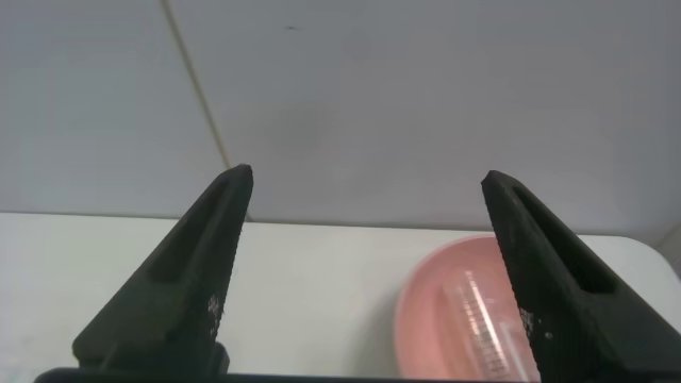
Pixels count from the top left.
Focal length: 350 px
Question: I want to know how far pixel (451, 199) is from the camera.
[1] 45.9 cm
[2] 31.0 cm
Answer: 2

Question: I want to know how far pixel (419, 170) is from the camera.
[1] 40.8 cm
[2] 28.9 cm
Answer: 2

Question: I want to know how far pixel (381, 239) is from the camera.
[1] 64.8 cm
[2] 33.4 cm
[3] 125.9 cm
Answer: 2

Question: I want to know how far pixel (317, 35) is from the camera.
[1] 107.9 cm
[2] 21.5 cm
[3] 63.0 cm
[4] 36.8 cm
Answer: 2

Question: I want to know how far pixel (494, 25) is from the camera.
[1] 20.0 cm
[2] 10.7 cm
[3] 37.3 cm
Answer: 1

